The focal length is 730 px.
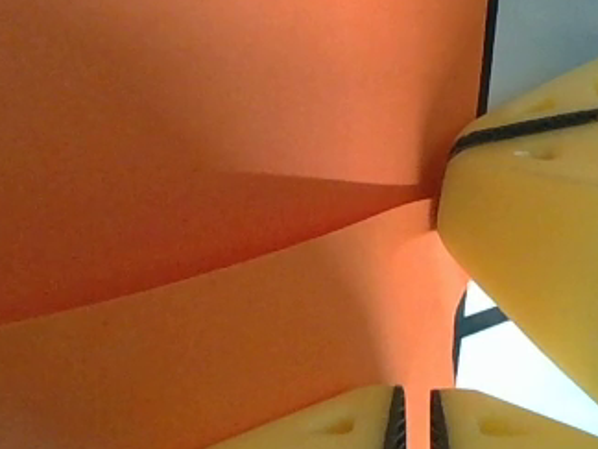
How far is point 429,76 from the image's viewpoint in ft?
0.350

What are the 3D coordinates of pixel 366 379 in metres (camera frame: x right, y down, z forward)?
(0.010, 0.023, 0.113)

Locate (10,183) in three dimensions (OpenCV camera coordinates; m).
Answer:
(-0.027, -0.004, 0.074)

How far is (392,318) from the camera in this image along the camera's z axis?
11.3 centimetres

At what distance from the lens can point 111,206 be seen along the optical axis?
3.18 inches

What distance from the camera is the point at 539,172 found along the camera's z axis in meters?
0.090

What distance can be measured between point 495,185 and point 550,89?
0.026 metres

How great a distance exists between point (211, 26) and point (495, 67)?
0.055m

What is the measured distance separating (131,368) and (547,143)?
0.059m

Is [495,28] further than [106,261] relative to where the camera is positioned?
Yes

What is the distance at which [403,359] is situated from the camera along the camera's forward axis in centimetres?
11.7

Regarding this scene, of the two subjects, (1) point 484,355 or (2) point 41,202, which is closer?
(2) point 41,202

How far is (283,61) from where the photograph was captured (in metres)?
0.089

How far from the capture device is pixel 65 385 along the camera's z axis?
8.2 cm

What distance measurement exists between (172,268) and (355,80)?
34 mm

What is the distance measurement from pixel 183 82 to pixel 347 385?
52 millimetres

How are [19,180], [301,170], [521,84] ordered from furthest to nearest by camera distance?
[521,84] → [301,170] → [19,180]

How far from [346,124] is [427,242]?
0.027 metres

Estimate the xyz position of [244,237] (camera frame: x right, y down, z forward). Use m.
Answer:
(-0.006, 0.001, 0.093)

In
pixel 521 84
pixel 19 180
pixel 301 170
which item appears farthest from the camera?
pixel 521 84

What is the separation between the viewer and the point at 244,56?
0.282ft

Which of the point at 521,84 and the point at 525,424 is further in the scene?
the point at 521,84

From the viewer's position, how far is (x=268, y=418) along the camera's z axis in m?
0.102
